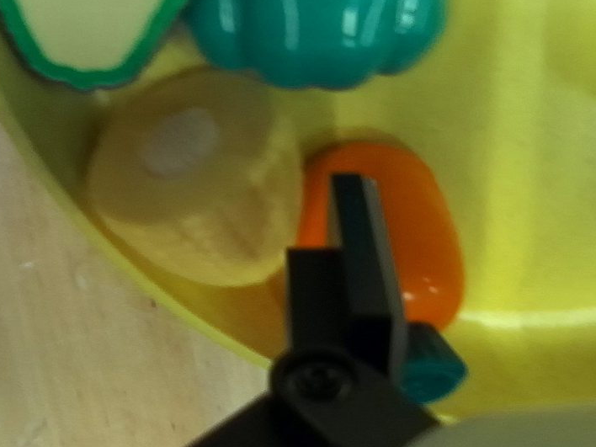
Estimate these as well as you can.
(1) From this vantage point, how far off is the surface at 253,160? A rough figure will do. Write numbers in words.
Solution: One hundred fifty-nine millimetres.
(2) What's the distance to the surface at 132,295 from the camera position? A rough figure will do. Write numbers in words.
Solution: Two hundred four millimetres.
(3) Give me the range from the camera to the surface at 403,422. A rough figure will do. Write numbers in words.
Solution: Ninety-six millimetres.
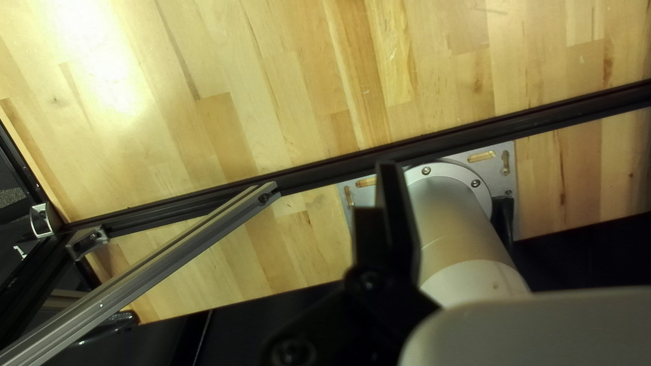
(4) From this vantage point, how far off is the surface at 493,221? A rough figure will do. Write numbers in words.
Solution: Five hundred thirty-four millimetres.
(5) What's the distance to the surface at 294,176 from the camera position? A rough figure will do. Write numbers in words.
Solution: Five hundred twelve millimetres.
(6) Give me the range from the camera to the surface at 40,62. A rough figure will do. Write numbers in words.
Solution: Four hundred sixty-one millimetres.
